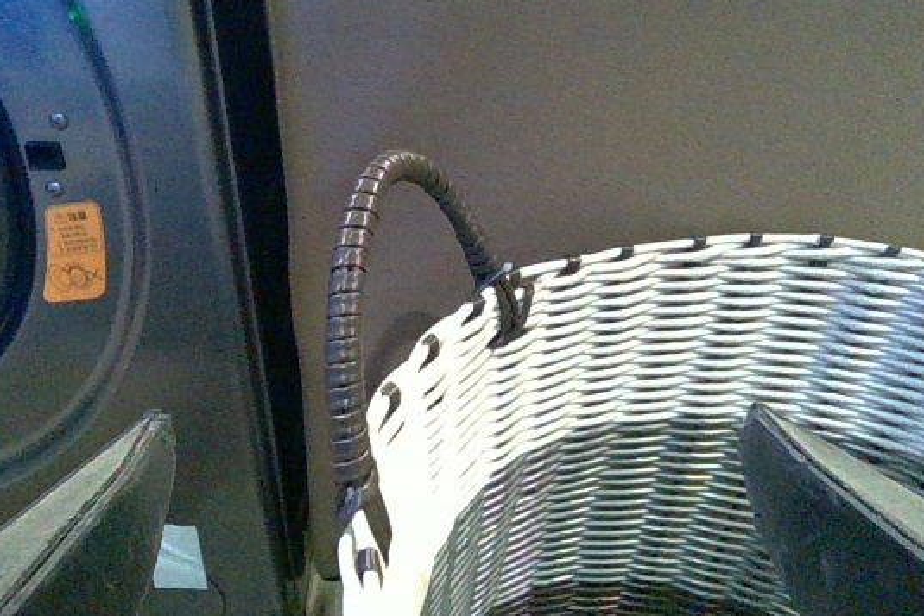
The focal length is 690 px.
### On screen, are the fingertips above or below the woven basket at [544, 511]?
The fingertips appear above the woven basket at [544, 511] in the picture.

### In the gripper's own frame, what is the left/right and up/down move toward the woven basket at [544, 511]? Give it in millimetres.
Move 90 mm to the right and 272 mm down.

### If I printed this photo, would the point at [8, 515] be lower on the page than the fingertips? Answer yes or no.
Yes.

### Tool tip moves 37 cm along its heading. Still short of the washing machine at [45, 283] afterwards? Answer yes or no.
No

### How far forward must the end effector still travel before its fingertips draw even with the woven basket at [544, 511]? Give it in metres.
0.218 m along the approach axis.

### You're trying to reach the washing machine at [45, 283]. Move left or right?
My answer: left.

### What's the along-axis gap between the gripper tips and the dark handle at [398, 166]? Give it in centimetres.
It's 15.0 cm.

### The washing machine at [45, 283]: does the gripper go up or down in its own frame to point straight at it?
Move down.

